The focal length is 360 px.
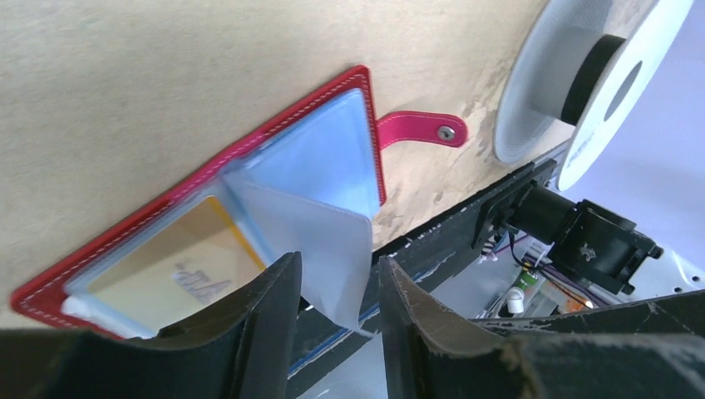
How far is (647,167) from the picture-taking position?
1.928ft

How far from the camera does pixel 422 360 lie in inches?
2.23

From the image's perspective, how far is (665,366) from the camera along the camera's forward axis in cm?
3.1

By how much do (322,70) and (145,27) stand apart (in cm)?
7.0

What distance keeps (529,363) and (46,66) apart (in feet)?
0.407

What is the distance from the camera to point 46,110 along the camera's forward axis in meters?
0.096

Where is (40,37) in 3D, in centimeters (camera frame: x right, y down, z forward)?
(-7.9, -4.1, 8.8)

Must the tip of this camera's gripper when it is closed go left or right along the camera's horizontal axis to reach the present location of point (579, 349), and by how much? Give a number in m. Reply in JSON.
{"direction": "right", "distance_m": 0.028}

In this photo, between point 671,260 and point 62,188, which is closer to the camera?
point 62,188

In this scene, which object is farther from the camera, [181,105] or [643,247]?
[643,247]

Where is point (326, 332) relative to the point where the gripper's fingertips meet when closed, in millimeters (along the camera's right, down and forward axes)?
(-17, 79, 135)

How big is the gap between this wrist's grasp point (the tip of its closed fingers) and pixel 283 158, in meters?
0.049

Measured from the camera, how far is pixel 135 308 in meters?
0.140

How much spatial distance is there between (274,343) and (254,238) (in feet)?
0.252

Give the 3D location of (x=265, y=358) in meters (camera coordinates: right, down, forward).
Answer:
(-0.022, 0.038, 0.086)

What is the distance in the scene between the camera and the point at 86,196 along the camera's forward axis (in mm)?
114

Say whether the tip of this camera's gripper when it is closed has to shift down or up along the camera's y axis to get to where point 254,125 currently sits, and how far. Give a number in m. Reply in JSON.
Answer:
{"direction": "up", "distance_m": 0.056}

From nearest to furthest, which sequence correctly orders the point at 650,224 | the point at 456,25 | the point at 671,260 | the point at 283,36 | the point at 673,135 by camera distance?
the point at 283,36
the point at 456,25
the point at 671,260
the point at 673,135
the point at 650,224

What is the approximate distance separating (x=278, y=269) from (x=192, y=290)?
0.061 meters

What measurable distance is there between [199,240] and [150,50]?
73 millimetres

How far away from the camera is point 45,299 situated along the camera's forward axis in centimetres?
11.9

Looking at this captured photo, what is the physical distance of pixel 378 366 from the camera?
1.368ft

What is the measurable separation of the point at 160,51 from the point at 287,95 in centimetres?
5.1

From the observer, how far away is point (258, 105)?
5.57 inches

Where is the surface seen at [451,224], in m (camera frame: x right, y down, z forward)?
(0.095, 0.022, 0.363)

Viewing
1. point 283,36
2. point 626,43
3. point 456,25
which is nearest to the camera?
point 283,36

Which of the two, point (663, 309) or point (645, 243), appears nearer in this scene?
point (663, 309)
